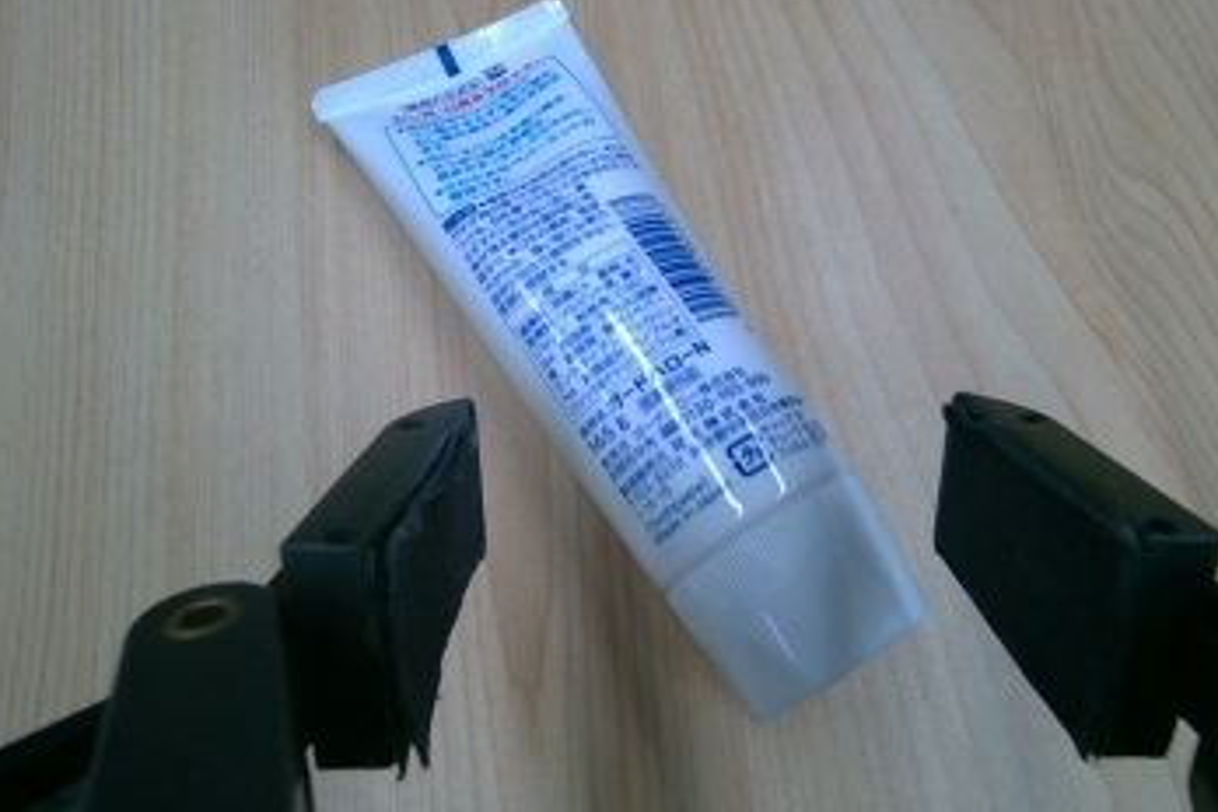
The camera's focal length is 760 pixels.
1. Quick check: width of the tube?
3.9 cm.
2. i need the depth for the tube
12.8 cm.
